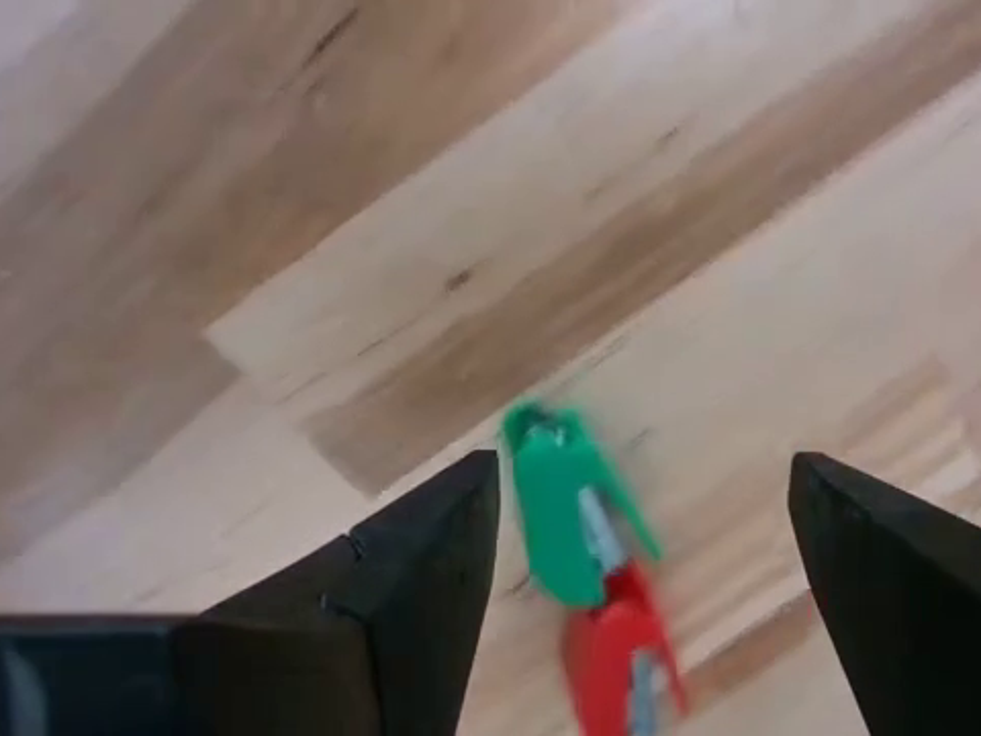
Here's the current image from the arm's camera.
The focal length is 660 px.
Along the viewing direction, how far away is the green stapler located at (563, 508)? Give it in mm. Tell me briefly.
About 123 mm.

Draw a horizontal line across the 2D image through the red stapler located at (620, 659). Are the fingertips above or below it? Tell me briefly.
The fingertips appear above the red stapler located at (620, 659) in the 2D image.

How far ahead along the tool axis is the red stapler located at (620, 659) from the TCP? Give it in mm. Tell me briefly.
Approximately 14 mm.

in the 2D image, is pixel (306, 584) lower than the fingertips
Yes.

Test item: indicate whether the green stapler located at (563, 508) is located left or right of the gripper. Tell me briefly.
Left, I think.

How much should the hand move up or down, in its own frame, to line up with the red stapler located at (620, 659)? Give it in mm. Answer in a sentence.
Offset is 49 mm down.

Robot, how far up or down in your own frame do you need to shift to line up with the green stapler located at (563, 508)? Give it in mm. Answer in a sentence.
You need 10 mm down.

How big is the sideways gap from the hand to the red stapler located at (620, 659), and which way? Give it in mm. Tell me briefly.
2 mm to the left or so.

